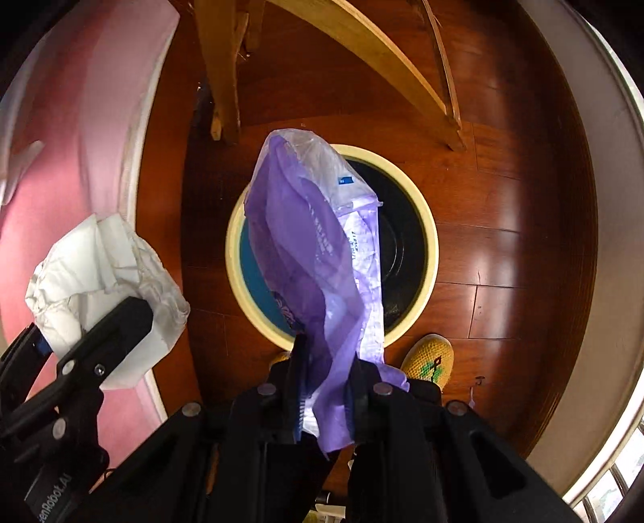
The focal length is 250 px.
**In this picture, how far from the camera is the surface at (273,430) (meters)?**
I'd say 0.061 m.

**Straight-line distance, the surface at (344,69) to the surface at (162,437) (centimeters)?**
Roughly 65.1 cm in a straight line.

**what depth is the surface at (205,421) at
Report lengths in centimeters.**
6.1 cm, roughly.

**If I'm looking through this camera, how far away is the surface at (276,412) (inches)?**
That's 2.8 in.

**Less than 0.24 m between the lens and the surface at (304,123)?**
no

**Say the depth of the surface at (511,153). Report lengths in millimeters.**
Close to 375 mm.

